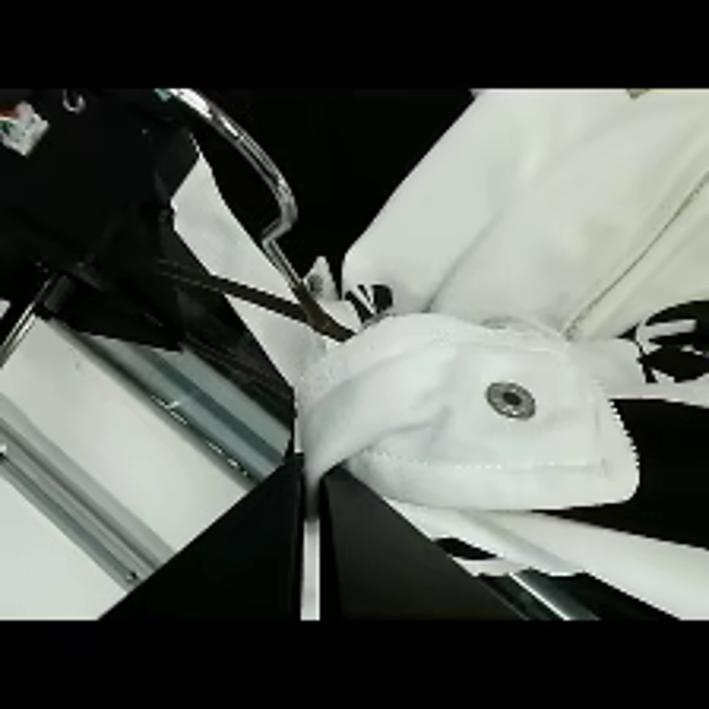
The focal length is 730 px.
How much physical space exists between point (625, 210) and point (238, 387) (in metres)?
0.234

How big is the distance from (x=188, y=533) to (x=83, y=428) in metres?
0.104

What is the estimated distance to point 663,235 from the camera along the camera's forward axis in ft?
1.145

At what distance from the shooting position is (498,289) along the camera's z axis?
1.168 feet

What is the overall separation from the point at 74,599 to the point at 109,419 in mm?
130

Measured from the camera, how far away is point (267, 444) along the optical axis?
44.4 centimetres

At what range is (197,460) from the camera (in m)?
0.464

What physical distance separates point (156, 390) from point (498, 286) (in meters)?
0.231

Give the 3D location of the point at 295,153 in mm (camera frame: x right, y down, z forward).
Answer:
(-7, -140, 422)

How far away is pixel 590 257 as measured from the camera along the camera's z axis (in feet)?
1.157

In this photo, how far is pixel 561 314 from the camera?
1.168ft

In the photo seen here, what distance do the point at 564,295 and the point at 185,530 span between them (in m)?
0.271

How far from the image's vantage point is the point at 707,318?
34.4 cm

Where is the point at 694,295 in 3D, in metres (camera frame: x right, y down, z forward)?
(0.184, -0.047, 0.346)

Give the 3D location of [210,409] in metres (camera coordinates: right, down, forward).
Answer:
(-0.062, 0.010, 0.458)

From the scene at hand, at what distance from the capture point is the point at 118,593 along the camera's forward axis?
489mm

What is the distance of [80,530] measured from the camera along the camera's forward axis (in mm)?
498

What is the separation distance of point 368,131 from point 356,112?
0.013 metres
